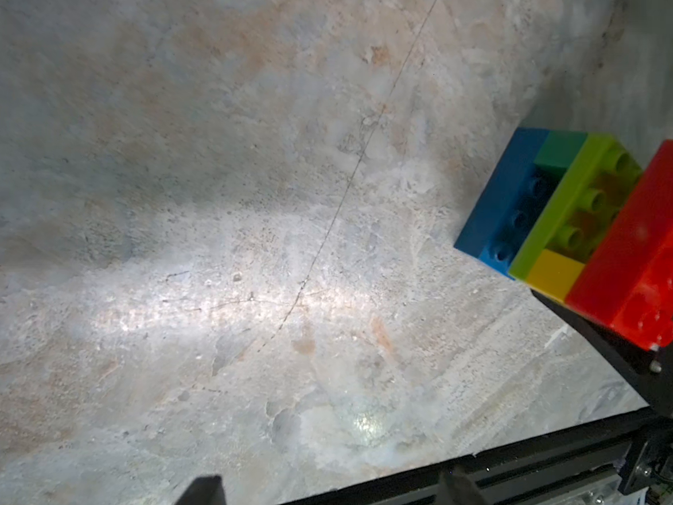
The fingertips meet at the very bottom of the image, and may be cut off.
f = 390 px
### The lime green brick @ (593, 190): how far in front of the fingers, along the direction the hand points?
About 9.2 centimetres along the axis.

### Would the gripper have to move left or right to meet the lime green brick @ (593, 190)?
Right, no doubt.

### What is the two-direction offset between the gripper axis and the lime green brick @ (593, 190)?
It's 10.8 centimetres to the right and 4.6 centimetres up in the gripper's frame.

